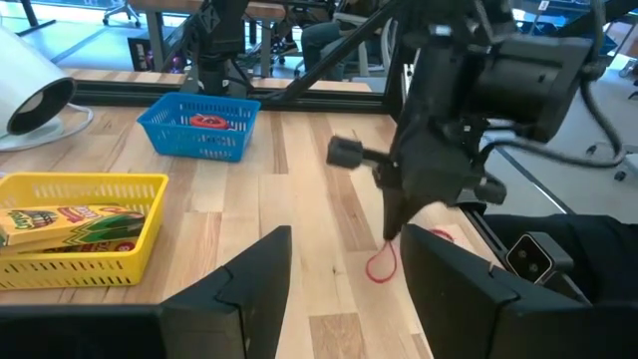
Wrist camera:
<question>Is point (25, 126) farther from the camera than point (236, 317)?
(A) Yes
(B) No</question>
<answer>A</answer>
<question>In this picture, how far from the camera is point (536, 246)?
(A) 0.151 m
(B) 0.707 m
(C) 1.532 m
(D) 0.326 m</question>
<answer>D</answer>
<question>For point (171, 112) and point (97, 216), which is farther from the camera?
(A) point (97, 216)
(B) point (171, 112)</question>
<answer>B</answer>
